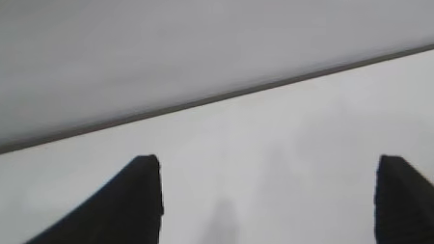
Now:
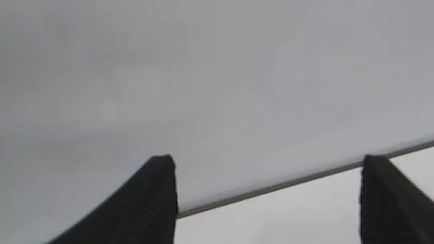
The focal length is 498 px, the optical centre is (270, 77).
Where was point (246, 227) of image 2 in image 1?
[337, 93]
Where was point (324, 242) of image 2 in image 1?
[423, 112]
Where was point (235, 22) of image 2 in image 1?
out of view
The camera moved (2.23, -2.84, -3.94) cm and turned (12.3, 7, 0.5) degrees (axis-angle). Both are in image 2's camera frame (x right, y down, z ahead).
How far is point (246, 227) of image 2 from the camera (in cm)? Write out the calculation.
Match in image 1: (337, 93)
Lens distortion: small
Corrected for the turn = (337, 93) rotated by (-12.3, -7, -0.5) degrees = (277, 202)
Disparity in x = 277 − 246 = 31 px
Pixels from centre = 277 − 270 = 7 px
Depth = (focal length × move right − pixels from centre × move ahead) ÷ disparity = (498 × 2.23 − 7 × (-3.94)) ÷ 31 = (1110.54 − (-27.58)) ÷ 31 = 1138.12 ÷ 31 = 36.7 cm
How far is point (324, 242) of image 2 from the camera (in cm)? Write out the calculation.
Match in image 1: (423, 112)
Lens distortion: small
Corrected for the turn = (423, 112) rotated by (-12.3, -7, -0.5) degrees = (364, 219)
Disparity in x = 364 − 324 = 40 px
Pixels from centre = 364 − 270 = 94 px
Depth = (focal length × move right − pixels from centre × move ahead) ÷ disparity = (498 × 2.23 − 94 × (-3.94)) ÷ 40 = (1110.54 − (-370.36)) ÷ 40 = 1480.9 ÷ 40 = 37.0 cm
